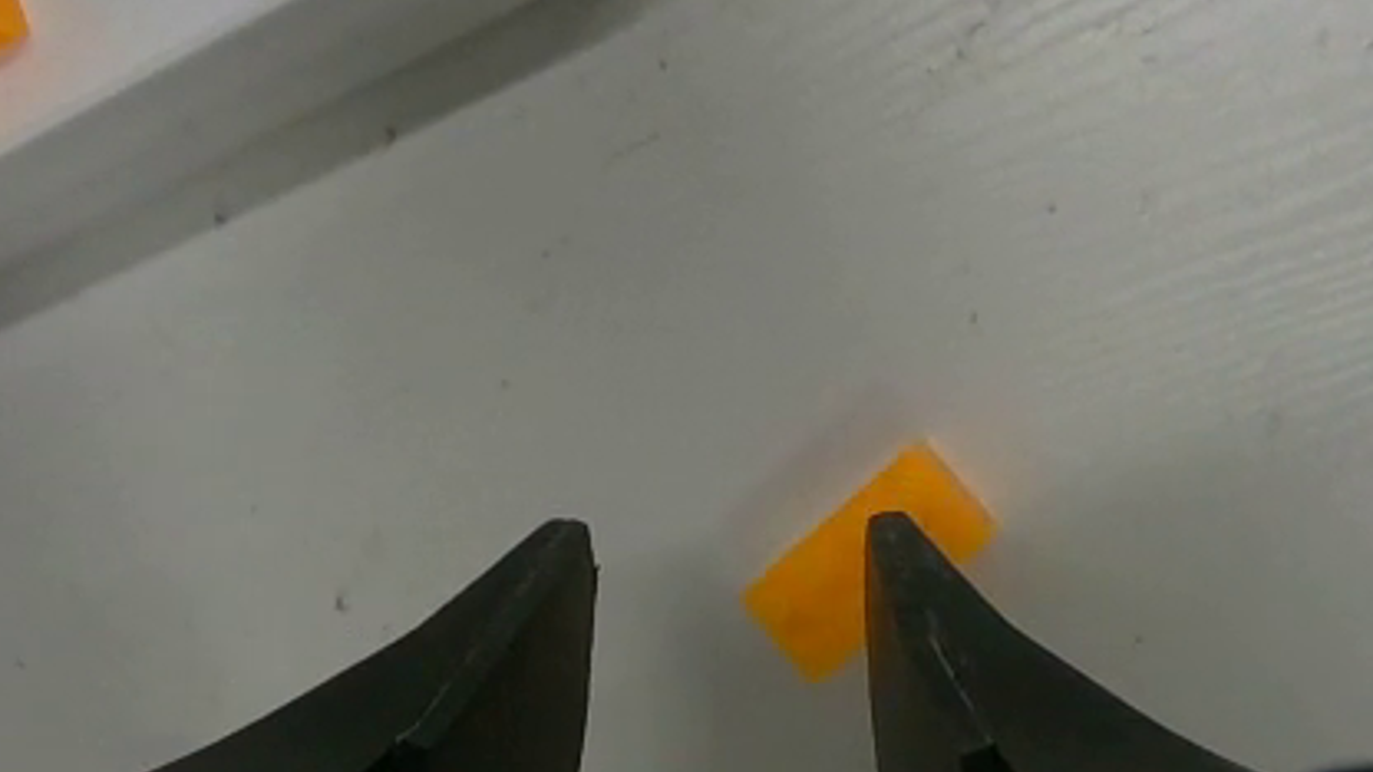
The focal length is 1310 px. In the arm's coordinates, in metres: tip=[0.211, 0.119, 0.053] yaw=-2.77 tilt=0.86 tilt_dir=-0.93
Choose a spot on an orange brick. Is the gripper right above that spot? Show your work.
Orange brick: at (806, 598)
Going straight down, the gripper lands at: (809, 500)
Gap right in the image ~ 0.001 m
Gap up in the image ~ -0.012 m
Image right, in the arm's axes = (cos(yaw), sin(yaw)) = (cos(-2.77), sin(-2.77)) = (-0.932, -0.363)
Image up, in the arm's axes = (-sin(yaw), cos(yaw)) = (0.363, -0.932)
Move = gap right * image right + gap up * image up = 0.001 * (-0.932, -0.363) + (-0.012) * (0.363, -0.932) = (-0.005, 0.011) m
Goal = tip + move = (0.211, 0.119) + (-0.005, 0.011) = (0.206, 0.130) m
Length of the move = sqrt((-0.005)**2 + 0.011**2) = 0.012 m
Lined up (within 0.02 m)? 0.012 < 0.02, so yes
